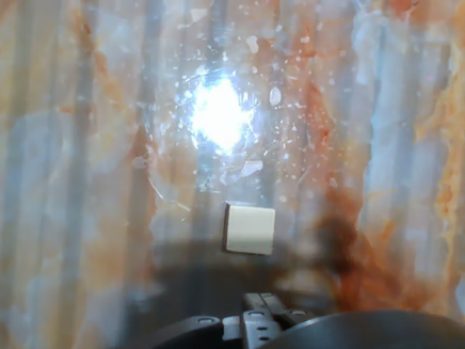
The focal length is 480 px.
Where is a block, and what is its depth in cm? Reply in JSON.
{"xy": [249, 228], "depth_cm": 31.3}
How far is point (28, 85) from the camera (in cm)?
34.4
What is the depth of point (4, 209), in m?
0.348
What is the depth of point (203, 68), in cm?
33.9
